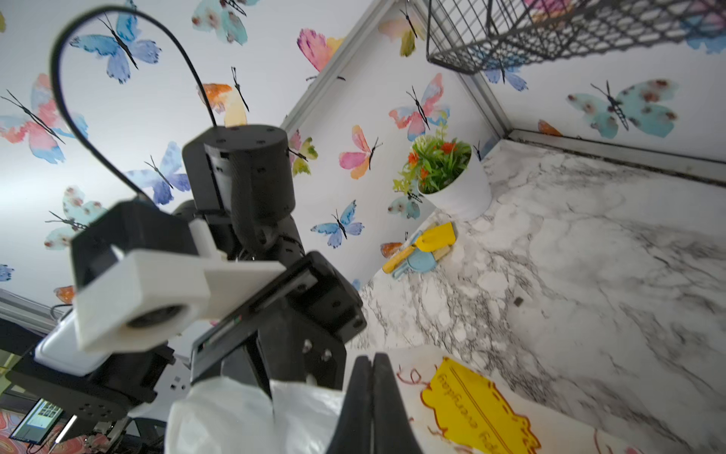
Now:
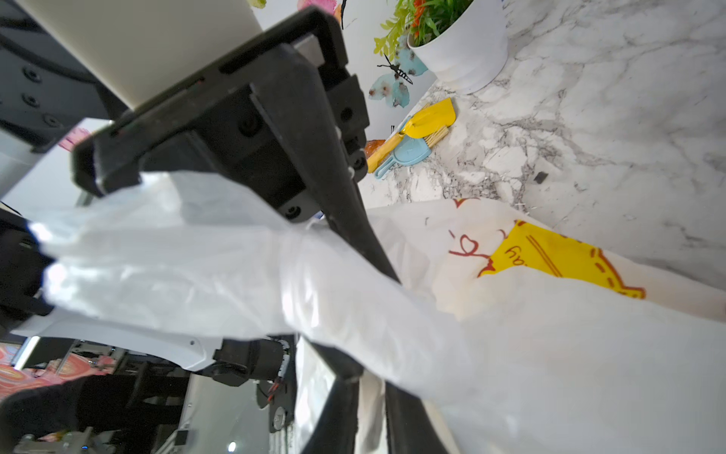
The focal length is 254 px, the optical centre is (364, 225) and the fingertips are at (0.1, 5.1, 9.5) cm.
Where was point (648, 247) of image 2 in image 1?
[590, 369]
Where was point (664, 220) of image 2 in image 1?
[599, 349]
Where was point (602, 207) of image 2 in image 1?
[560, 332]
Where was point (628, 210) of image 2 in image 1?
[576, 338]
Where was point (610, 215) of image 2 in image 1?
[566, 340]
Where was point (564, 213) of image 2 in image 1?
[535, 333]
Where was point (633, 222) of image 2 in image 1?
[580, 347]
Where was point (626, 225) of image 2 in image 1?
[575, 349]
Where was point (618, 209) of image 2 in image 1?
[570, 336]
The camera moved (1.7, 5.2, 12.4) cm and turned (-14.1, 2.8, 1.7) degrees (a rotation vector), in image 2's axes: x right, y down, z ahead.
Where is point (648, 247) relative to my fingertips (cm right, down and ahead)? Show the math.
In image 1: (590, 369)
Lens distortion: small
With the camera's turn undone = (590, 369) rotated by (14.1, -2.8, -1.7) degrees = (552, 286)
Disparity in x = 552 - 648 = -96 px
Pixels from centre = 552 - 364 = 188 px
Depth = (focal length · move right - pixels from centre · move ahead) / disparity = (254 · 1.7 - 188 · 12.4) / (-96) = (431.8 - 2331.2) / (-96) = -1899.4 / (-96) = 19.8 cm
Right of the camera = (x - centre x) · depth / focal length = (648 - 364) · 19.8 / 254 = 22.1 cm
Down from the camera = (y - centre y) · depth / focal length = (247 - 225) · 19.8 / 254 = 1.7 cm
From the fingertips = (right, down, depth) - fingertips = (22.1, 1.7, 19.8) - (0.1, 5.1, 9.5) = (22.0, -3.4, 10.3) cm
Would closing now pinch that exact spot? no
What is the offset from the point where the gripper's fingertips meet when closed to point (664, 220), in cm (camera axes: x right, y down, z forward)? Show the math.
In image 1: (599, 349)
Lens distortion: small
With the camera's turn undone = (599, 349) rotated by (14.1, -2.8, -1.7) degrees = (563, 269)
Disparity in x = 563 - 664 = -101 px
Pixels from centre = 563 - 364 = 199 px
Depth = (focal length · move right - pixels from centre · move ahead) / disparity = (254 · 1.7 - 199 · 12.4) / (-101) = (431.8 - 2467.6) / (-101) = -2035.8 / (-101) = 20.2 cm
Right of the camera = (x - centre x) · depth / focal length = (664 - 364) · 20.2 / 254 = 23.9 cm
Down from the camera = (y - centre y) · depth / focal length = (220 - 225) · 20.2 / 254 = -0.4 cm
From the fingertips = (right, down, depth) - fingertips = (23.9, -0.4, 20.2) - (0.1, 5.1, 9.5) = (23.8, -5.5, 10.7) cm
Would closing now pinch that exact spot? no
